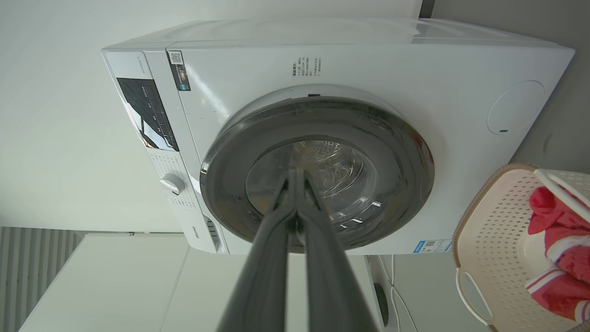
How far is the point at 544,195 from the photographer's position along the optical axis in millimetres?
400

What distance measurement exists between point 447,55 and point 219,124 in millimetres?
420

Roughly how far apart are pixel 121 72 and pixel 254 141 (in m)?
0.270

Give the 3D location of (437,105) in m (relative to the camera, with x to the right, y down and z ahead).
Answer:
(0.274, -0.109, 0.419)

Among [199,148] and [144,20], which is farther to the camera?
[144,20]

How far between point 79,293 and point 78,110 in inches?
40.25

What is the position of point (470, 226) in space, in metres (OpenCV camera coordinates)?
(0.403, 0.142, 0.499)

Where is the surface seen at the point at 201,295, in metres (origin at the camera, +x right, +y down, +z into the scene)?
(-0.482, 0.707, 1.207)

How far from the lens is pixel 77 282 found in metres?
1.279

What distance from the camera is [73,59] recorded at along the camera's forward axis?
90.7 cm

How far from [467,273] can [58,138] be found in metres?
1.756

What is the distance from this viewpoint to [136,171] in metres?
1.240

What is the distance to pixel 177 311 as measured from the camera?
115.3cm

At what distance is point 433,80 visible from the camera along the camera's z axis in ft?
1.283

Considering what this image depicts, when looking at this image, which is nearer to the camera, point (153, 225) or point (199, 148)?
point (199, 148)

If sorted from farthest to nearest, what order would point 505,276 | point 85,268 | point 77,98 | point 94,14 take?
1. point 85,268
2. point 77,98
3. point 94,14
4. point 505,276

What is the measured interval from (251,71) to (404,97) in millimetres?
276

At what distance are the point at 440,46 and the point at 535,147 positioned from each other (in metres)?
0.343

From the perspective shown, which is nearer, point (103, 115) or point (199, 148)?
point (199, 148)

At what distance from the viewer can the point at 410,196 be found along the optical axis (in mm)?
486

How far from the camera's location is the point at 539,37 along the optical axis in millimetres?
439

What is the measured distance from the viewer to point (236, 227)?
22.37 inches

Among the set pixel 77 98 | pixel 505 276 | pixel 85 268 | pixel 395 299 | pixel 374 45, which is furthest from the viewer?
pixel 85 268
